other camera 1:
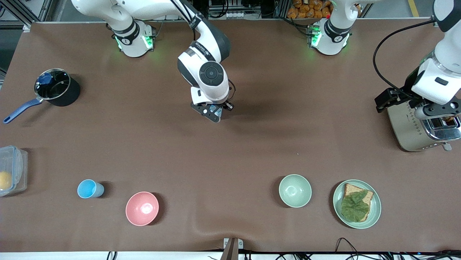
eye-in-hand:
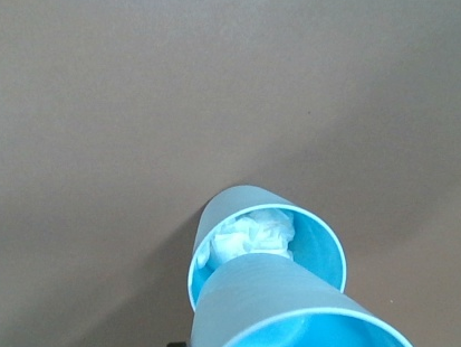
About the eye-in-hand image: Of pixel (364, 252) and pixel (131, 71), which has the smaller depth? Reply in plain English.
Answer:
Checking pixel (364, 252) against pixel (131, 71), the one with less depth is pixel (131, 71).
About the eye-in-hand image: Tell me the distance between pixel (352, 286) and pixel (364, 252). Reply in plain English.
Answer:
A string stretched from pixel (352, 286) to pixel (364, 252) would measure 2.6 cm.
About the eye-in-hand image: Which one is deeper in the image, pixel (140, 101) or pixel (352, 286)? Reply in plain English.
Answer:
Between pixel (140, 101) and pixel (352, 286), the one that lies farther from the camera is pixel (352, 286).
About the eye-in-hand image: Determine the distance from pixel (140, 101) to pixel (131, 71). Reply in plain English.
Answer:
Going straight from pixel (140, 101) to pixel (131, 71) covers 1.7 cm.
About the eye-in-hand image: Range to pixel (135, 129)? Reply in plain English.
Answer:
Relative to the camera, pixel (135, 129) sits at a depth of 25.6 cm.
